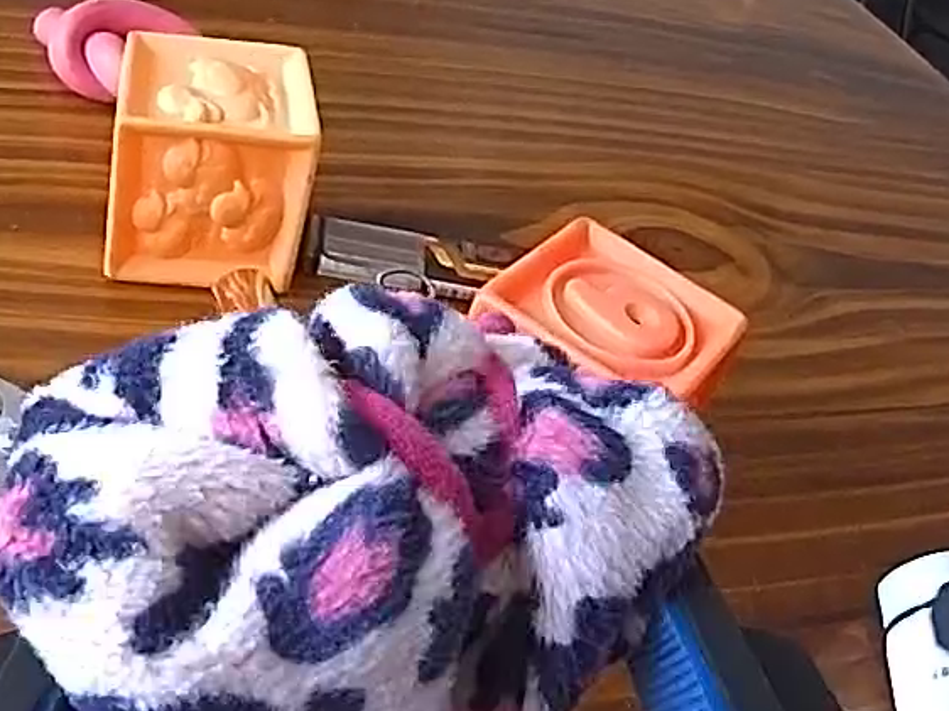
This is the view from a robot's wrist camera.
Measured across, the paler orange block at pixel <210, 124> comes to 53 mm.
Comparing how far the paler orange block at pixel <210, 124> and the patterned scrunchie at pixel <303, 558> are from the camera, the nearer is the patterned scrunchie.
